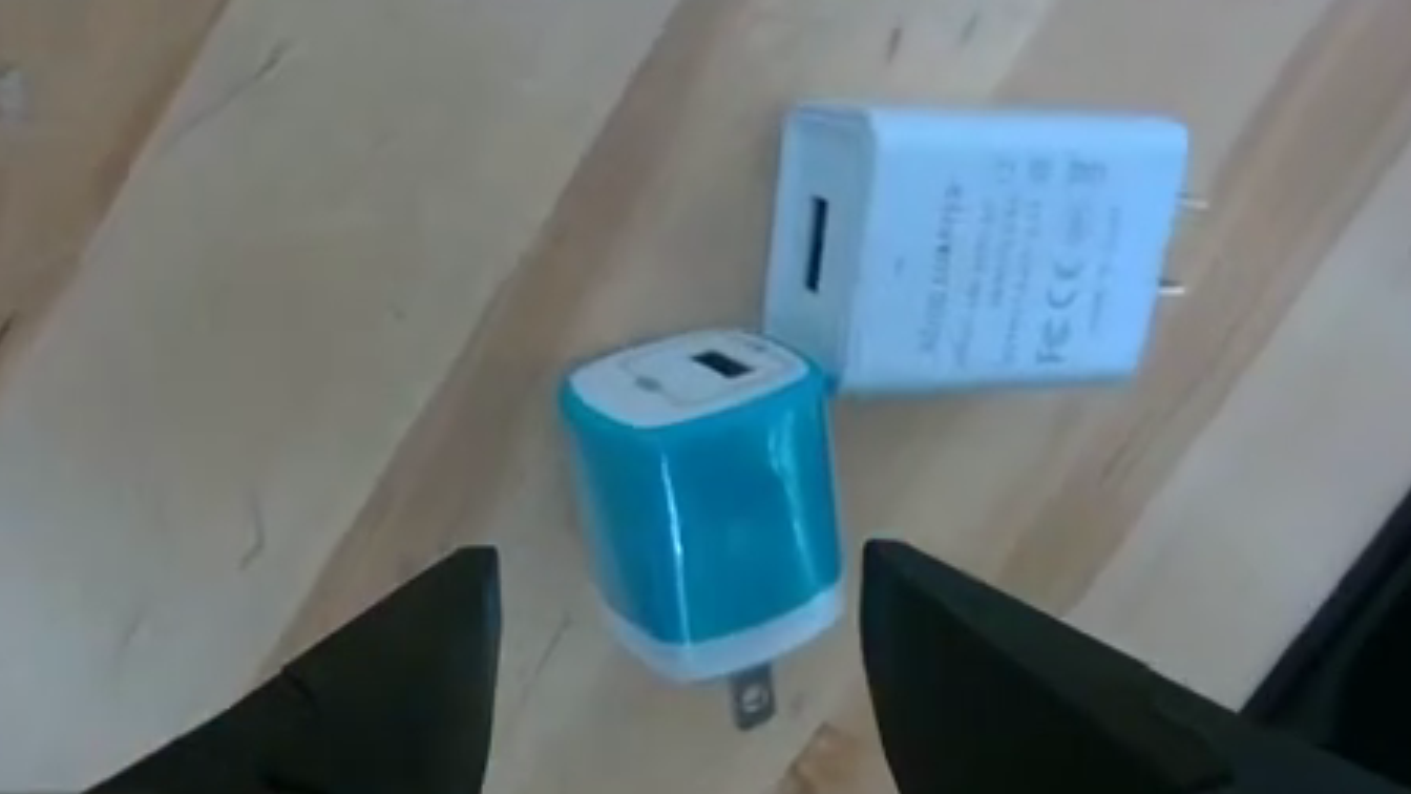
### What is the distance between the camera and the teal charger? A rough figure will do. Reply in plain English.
I'd estimate 12 centimetres.

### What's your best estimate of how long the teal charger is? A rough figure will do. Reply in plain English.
Looks like 4 centimetres.

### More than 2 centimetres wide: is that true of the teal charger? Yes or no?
yes

